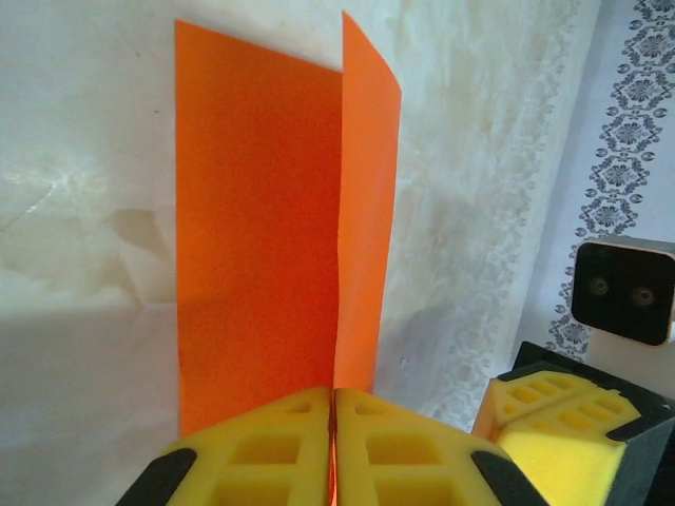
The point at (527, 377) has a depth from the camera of 17.5 centimetres.
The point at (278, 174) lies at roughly 10.6 centimetres from the camera.
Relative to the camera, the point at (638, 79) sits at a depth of 57.2 centimetres.
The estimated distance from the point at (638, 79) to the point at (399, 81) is 61.1 centimetres.
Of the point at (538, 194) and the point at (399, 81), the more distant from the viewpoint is the point at (538, 194).
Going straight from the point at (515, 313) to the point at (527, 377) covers 40.1 centimetres.
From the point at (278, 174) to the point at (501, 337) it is 45.8 centimetres.
